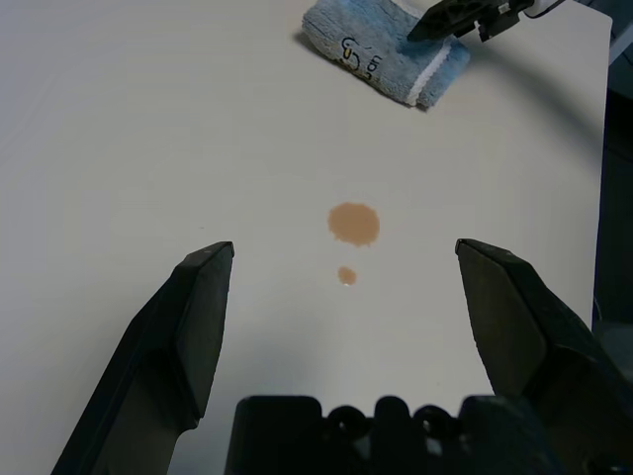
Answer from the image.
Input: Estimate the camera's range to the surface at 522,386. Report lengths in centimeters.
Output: Approx. 8.2 cm
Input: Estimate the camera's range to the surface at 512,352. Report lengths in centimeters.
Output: Approx. 8.7 cm
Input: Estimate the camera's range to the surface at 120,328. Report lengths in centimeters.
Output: Approx. 21.3 cm
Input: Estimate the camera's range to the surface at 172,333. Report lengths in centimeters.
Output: Approx. 7.9 cm
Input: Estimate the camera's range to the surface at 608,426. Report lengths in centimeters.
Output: Approx. 6.5 cm
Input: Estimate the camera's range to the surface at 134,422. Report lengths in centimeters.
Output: Approx. 7.1 cm
